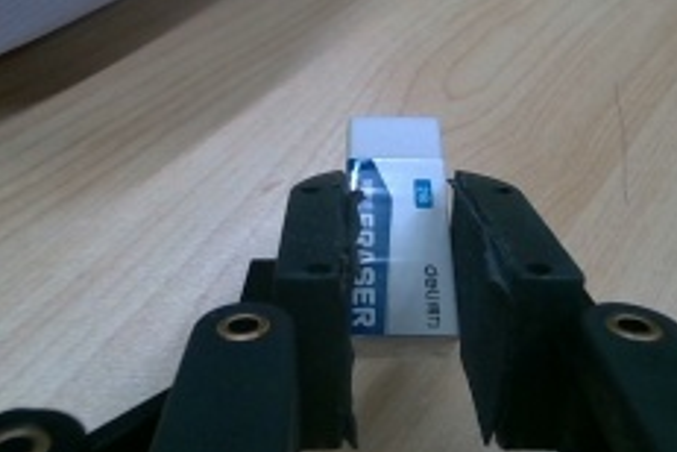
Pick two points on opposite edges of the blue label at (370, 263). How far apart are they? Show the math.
Physical size ≈ 2.7 cm
Edge pixels: (370, 162), (370, 333)
Size in the image = 333 − 162 = 171 px
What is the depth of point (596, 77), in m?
0.188
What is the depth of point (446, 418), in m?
0.124
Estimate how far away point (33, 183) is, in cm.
15.0
